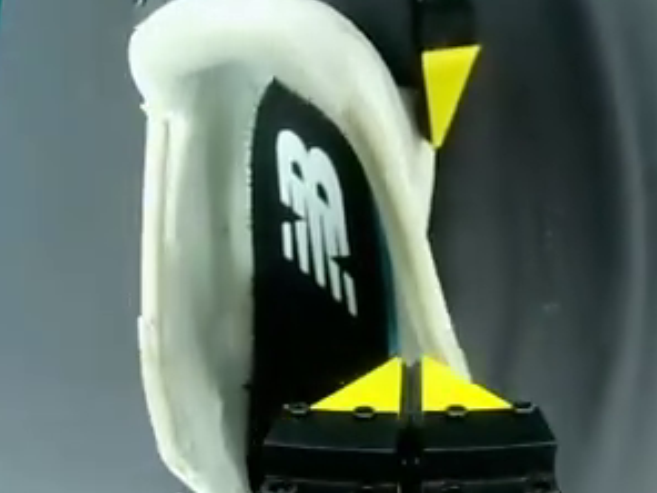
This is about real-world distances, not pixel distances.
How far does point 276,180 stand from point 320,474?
0.306 ft

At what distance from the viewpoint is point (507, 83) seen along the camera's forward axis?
177 millimetres

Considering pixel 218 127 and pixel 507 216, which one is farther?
pixel 507 216

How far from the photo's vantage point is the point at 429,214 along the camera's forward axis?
0.190m

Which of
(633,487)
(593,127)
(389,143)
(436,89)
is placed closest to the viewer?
(389,143)

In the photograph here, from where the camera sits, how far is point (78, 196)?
0.222 metres

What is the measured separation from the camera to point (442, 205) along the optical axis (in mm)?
189

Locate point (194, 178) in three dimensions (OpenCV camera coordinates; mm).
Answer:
(-38, -18, 128)

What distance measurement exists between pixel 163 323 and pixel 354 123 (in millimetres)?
71

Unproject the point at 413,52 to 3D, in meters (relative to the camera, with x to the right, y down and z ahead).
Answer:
(0.034, -0.081, 0.181)

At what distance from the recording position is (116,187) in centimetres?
21.7

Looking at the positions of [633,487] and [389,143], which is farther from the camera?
[633,487]

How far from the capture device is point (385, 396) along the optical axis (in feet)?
0.328

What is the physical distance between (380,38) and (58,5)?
190 mm

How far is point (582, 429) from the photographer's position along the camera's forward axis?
0.193 metres

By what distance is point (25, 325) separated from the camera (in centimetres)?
24.3

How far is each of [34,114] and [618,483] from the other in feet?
1.234

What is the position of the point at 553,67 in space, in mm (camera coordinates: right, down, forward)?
(95, -75, 173)

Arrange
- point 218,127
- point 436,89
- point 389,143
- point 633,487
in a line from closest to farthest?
1. point 389,143
2. point 218,127
3. point 436,89
4. point 633,487

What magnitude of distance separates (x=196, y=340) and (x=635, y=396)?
0.650 feet

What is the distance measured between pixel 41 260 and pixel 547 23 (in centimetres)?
28.8

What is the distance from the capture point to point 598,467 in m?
0.194

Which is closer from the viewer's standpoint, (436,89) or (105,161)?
(436,89)
